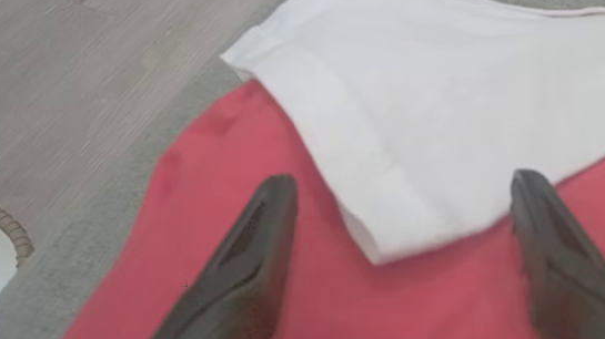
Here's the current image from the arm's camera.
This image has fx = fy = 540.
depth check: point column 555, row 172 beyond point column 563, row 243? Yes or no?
yes
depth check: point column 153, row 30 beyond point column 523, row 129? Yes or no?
yes
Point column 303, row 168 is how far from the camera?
4.4 inches
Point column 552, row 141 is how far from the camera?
4.2 inches
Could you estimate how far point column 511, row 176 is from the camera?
4.0 inches
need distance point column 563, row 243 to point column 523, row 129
1.5 inches
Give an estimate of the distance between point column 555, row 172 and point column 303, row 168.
2.0 inches
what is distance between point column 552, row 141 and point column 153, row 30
29.4 inches
